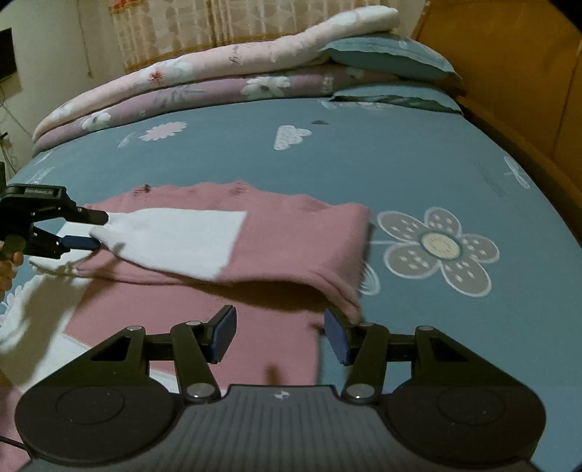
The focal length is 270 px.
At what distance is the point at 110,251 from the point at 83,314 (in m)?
0.09

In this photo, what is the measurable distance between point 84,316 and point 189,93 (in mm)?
837

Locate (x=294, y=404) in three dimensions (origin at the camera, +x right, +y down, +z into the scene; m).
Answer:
(0.002, 0.033, 0.051)

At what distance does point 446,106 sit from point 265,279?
821mm

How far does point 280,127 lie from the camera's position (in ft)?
1.85

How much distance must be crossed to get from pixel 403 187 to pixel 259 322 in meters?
0.29

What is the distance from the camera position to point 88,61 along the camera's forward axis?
5.099ft

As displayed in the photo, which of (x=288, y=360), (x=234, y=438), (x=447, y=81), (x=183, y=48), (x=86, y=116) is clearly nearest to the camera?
(x=234, y=438)

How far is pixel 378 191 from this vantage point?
1.196 feet

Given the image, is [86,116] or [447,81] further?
[86,116]

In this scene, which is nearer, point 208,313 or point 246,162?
point 208,313

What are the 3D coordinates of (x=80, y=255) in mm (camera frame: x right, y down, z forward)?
(-284, 8, 305)

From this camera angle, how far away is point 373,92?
27.45 inches

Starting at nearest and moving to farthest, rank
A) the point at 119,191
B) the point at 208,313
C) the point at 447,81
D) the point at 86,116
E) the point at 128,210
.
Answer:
the point at 208,313 < the point at 128,210 < the point at 119,191 < the point at 447,81 < the point at 86,116

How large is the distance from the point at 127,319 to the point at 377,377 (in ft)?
0.83

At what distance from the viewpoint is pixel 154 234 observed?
304 millimetres

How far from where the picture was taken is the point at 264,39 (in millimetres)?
1686

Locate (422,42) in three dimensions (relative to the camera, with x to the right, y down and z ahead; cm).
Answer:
(65.8, -97.5, 86.7)

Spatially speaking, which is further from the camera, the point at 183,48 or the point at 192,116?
the point at 183,48

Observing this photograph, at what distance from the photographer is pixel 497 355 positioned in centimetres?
17.6

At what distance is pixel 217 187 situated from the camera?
387 millimetres

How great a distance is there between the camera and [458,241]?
283 millimetres

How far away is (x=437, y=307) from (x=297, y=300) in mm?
135
